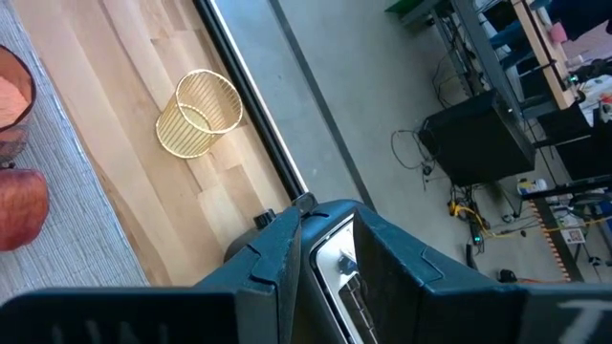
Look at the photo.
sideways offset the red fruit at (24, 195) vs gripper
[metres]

0.260 left

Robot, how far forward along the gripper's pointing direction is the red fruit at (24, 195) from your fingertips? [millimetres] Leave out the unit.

152

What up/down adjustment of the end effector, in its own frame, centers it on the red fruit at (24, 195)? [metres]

0.061 down

